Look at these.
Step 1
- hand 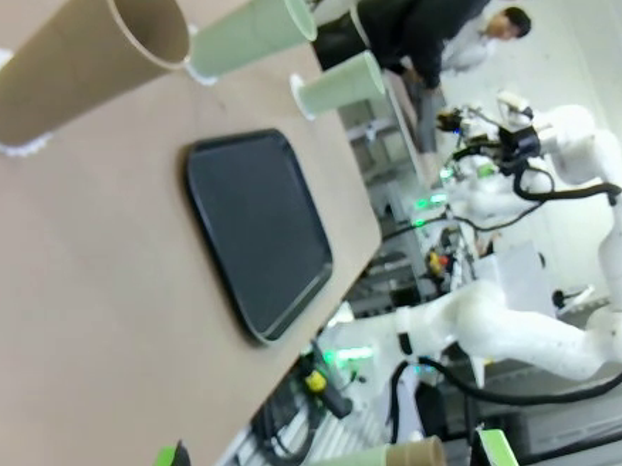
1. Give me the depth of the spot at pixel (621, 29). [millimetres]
roughly 3357mm
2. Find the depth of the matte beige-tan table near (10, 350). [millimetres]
roughly 312mm
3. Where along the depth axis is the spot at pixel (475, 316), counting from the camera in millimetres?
roughly 1015mm
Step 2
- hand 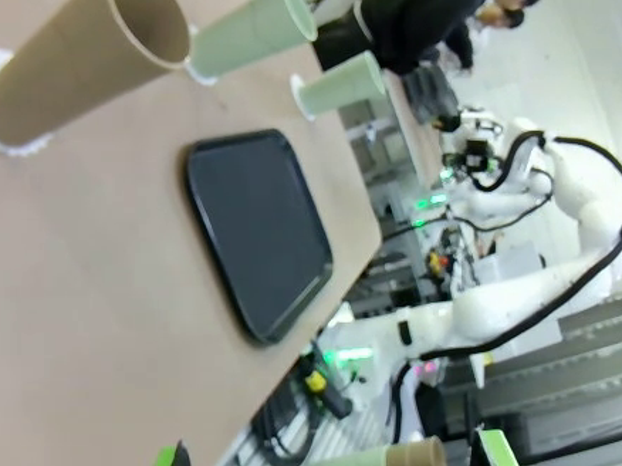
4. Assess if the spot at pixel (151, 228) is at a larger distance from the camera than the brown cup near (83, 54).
yes
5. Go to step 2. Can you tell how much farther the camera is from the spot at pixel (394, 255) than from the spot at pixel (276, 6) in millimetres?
roughly 2184mm
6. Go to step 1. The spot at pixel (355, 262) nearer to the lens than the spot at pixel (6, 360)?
no
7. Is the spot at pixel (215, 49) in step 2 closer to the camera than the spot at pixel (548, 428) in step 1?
yes
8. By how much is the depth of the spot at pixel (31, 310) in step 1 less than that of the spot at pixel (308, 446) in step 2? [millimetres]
585mm
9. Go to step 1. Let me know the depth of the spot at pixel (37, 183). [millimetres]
roughly 378mm
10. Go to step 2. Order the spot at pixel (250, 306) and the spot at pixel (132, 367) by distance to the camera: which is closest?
the spot at pixel (132, 367)
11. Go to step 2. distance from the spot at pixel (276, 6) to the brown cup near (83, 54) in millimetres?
roughly 355mm
